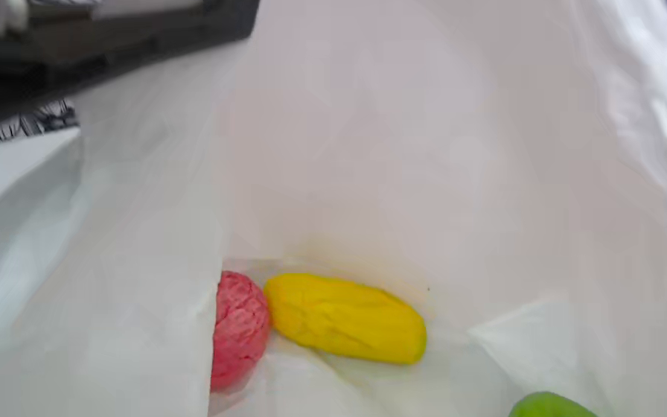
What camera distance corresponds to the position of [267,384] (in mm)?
342

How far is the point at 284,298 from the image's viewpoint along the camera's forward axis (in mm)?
350

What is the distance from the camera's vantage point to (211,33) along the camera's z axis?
4.89 inches

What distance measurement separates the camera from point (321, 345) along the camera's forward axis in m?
0.353

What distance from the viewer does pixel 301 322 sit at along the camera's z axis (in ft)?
1.133

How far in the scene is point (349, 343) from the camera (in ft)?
1.131

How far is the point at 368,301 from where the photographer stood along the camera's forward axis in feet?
1.141
